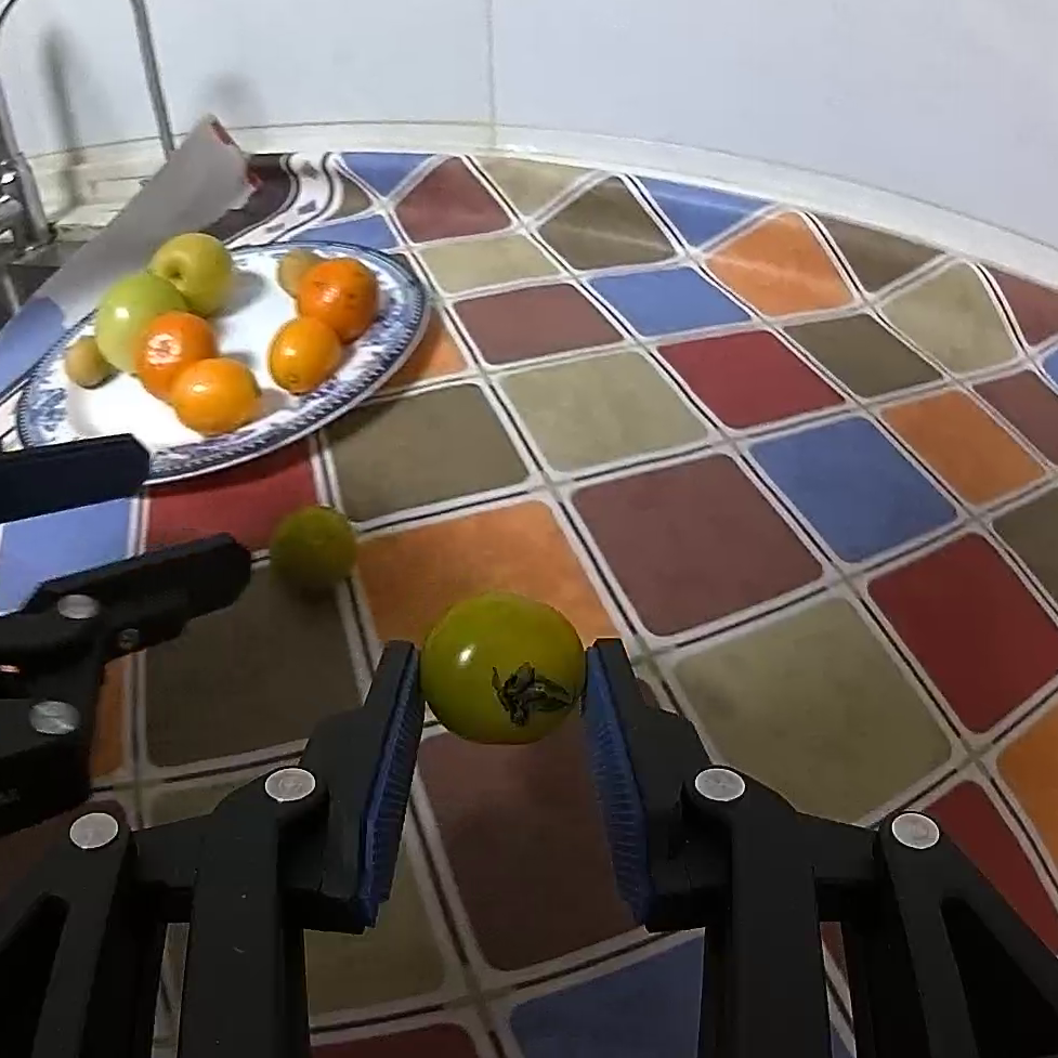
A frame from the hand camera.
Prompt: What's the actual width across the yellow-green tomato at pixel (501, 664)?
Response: around 2.8 cm

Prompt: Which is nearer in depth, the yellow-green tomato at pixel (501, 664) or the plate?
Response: the yellow-green tomato

